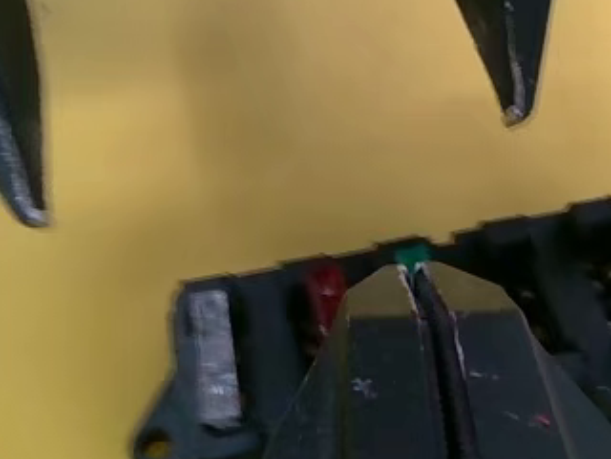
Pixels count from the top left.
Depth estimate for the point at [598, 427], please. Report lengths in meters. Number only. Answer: 0.065
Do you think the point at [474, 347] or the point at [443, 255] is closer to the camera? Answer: point at [474, 347]
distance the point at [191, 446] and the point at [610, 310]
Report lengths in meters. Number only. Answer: 0.068
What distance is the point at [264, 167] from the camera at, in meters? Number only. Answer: 0.159
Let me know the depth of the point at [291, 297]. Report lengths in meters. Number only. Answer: 0.120
